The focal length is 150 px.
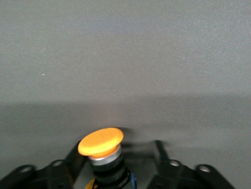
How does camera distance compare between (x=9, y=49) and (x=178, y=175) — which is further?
(x=9, y=49)

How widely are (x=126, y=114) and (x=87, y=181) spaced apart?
0.081 m

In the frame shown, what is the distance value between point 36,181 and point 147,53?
0.130m

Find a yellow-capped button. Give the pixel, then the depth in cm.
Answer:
(100,142), 12.8 cm

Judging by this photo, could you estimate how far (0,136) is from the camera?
15.0 centimetres

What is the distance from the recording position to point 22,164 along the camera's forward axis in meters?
0.153

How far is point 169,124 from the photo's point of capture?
0.147 meters

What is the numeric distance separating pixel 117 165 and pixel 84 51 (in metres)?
0.105

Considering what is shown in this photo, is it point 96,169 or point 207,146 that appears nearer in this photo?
point 96,169

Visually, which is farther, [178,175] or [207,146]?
[207,146]

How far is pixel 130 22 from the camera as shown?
13.6 cm

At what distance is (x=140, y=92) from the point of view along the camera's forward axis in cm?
14.4

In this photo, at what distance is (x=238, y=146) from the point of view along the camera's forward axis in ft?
0.486

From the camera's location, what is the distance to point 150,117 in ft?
0.480

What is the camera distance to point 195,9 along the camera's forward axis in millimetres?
134

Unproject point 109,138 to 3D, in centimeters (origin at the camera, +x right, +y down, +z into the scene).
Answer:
(-1.5, 3.8, 13.2)

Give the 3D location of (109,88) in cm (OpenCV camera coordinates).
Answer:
(-1.6, -0.7, 14.3)
